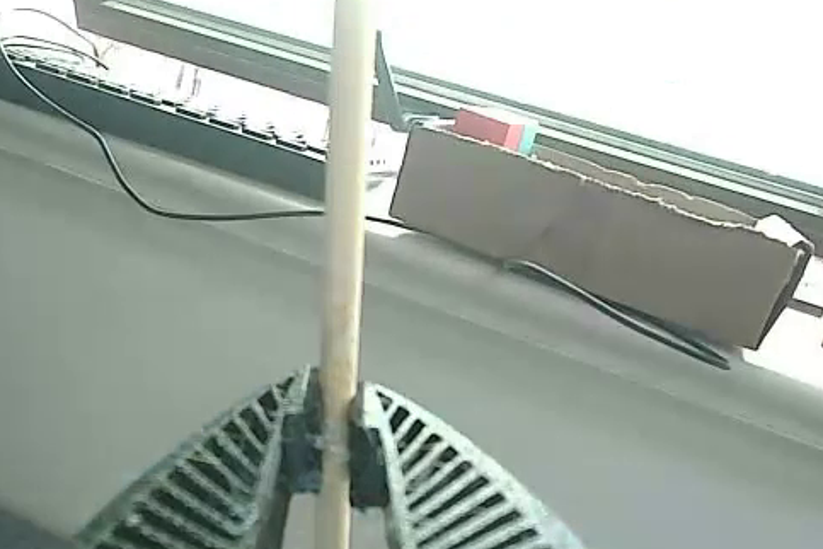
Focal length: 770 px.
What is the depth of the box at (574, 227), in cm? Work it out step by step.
Physical span: about 18.4 cm
Edges: (400, 175), (791, 292)
Span in pixels = sqrt((791 - 400)^2 + (292 - 175)^2) = 408 px
Depth = focal length * physical span / span in pixels = 770 * 18.4 / 408 = 34.7 cm
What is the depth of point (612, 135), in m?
0.732
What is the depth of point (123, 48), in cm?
86.7
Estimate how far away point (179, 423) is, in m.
0.476
